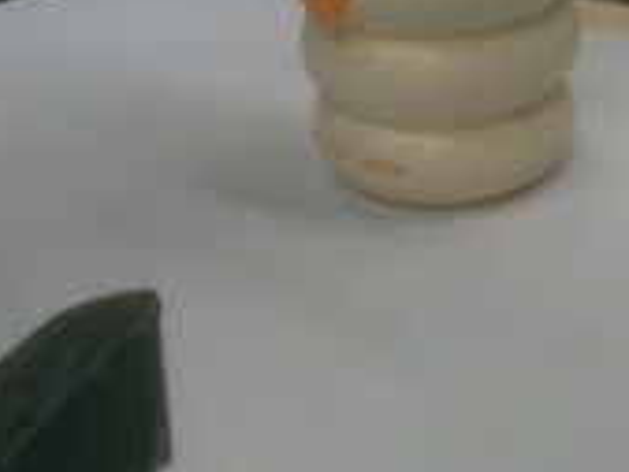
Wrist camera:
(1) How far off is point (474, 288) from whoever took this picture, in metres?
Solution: 0.259 m.
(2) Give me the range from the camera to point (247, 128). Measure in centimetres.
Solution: 37.3 cm.
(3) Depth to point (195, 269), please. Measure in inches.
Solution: 11.3 in.
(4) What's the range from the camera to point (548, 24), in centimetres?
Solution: 27.0 cm.
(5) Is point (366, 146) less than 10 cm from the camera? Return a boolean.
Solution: False
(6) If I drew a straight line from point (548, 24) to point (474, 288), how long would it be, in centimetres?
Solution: 9.4 cm.
